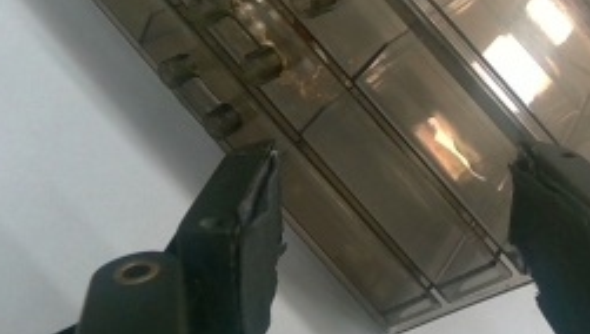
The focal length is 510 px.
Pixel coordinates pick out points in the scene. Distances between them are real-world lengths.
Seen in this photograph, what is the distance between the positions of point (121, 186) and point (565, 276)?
14.8cm

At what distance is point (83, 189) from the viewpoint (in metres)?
0.179

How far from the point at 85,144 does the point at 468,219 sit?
132mm

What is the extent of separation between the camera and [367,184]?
0.564ft

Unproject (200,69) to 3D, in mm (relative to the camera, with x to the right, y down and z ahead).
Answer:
(-34, -36, 192)

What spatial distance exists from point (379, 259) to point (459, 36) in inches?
3.46

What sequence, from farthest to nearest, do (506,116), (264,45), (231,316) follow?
1. (264,45)
2. (506,116)
3. (231,316)

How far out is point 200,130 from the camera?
0.684ft

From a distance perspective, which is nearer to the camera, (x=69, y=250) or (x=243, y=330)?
(x=243, y=330)

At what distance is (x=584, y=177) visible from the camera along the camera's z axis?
0.081 m

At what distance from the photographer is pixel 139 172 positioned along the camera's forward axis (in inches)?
7.47

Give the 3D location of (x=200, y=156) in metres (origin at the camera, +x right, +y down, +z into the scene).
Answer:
(-0.036, -0.004, 0.204)

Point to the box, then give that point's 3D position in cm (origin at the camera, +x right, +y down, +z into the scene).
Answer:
(327, 55), at (1.0, -3.4, 15.6)

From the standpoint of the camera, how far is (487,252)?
0.508 feet

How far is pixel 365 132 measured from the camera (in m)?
0.162

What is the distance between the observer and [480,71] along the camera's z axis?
130mm

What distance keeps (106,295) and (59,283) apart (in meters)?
0.110

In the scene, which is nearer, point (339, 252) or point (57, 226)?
point (57, 226)
